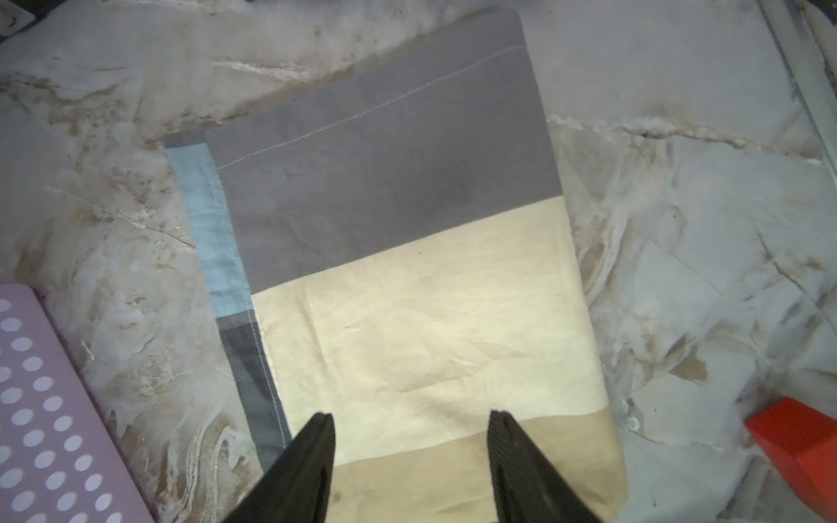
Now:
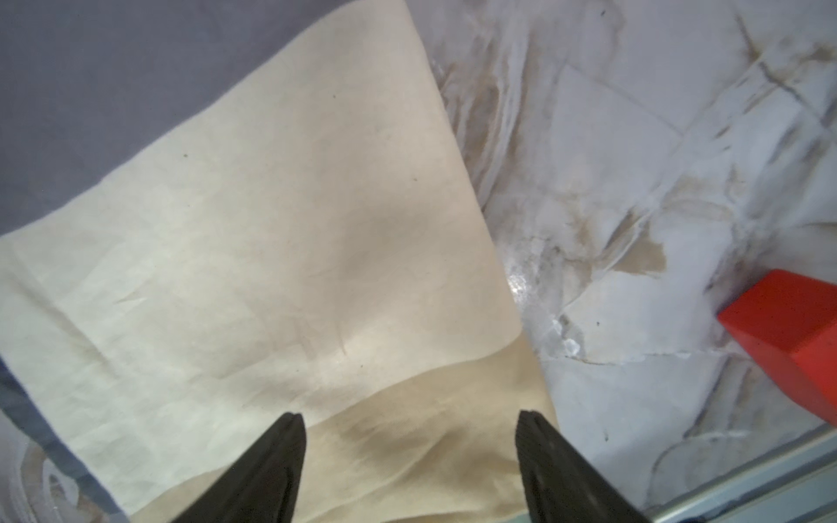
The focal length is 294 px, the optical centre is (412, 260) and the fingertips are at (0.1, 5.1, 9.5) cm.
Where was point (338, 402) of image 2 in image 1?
[478, 425]
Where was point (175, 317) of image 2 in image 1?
[376, 344]
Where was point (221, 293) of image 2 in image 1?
[410, 336]
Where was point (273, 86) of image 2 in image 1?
[485, 229]
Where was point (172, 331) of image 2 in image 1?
[372, 353]
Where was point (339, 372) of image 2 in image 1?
[479, 405]
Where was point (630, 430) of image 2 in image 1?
[673, 501]
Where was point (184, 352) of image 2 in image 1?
[377, 369]
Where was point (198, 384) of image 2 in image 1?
[384, 393]
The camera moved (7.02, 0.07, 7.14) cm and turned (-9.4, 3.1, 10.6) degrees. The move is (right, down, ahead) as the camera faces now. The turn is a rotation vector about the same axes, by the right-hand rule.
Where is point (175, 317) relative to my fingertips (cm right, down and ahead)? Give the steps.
In image 1: (376, 344)
Lens distortion: small
Corrected for the turn = (376, 344) rotated by (9.4, -3.1, -10.6) degrees = (373, 301)
Parallax in x = 373 - 175 = 198 px
Pixels from centre = 373 - 412 = -39 px
Depth = (focal length · move right - pixels from centre · move ahead) / parallax = (294 · 7.02 - (-39) · 7.14) / 198 = (2063.88 - (-278.46)) / 198 = 2342.34 / 198 = 11.8 cm
Right of the camera ≈ -9.5 cm
Down from the camera ≈ 2.1 cm
From the fingertips = (right, down, depth) - fingertips = (-9.5, 2.1, 11.8) - (0.1, 5.1, 9.5) = (-9.6, -3.0, 2.3) cm
Would closing now pinch that exact spot? no
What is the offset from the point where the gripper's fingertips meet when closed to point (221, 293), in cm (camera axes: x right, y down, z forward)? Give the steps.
In image 1: (410, 336)
Lens distortion: small
Corrected for the turn = (410, 336) rotated by (9.4, -3.1, -10.6) degrees = (404, 287)
Parallax in x = 404 - 221 = 183 px
Pixels from centre = 404 - 412 = -8 px
Depth = (focal length · move right - pixels from centre · move ahead) / parallax = (294 · 7.02 - (-8) · 7.14) / 183 = (2063.88 - (-57.12)) / 183 = 2121 / 183 = 11.6 cm
Right of the camera = (x - centre x) · depth / focal length = (221 - 412) · 11.6 / 294 = -7.5 cm
Down from the camera = (y - centre y) · depth / focal length = (293 - 260) · 11.6 / 294 = 1.3 cm
From the fingertips = (right, down, depth) - fingertips = (-7.5, 1.3, 11.6) - (0.1, 5.1, 9.5) = (-7.6, -3.8, 2.1) cm
Would closing now pinch that exact spot? no
